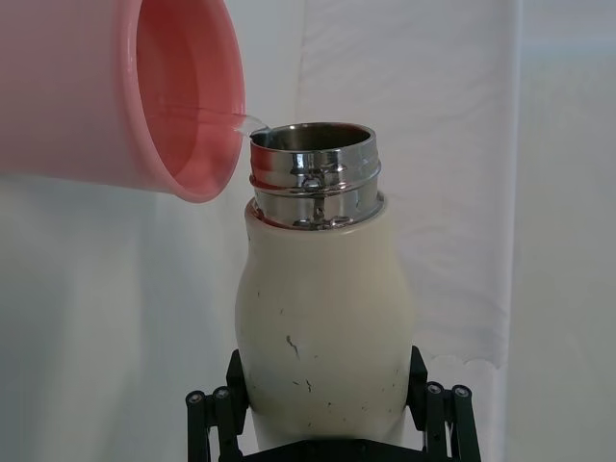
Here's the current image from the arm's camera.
How far away from the viewer does the surface at (285, 72) sit in millimeters? Tell me briefly.
=> About 474 mm.
Is the surface at (442, 399) more distant from the camera than 60 mm? (yes/no)
=> Yes
Tell me the distance from the viewpoint to the surface at (260, 102). Answer in millimeters. Tell me briefly.
=> 393 mm from the camera.
Which has the larger distance to the camera, the surface at (126, 449) or the surface at (383, 398)? Tell me briefly.
=> The farther one is the surface at (126, 449).
is the surface at (116, 311) further away than 400 mm from cam
(yes/no)
=> No
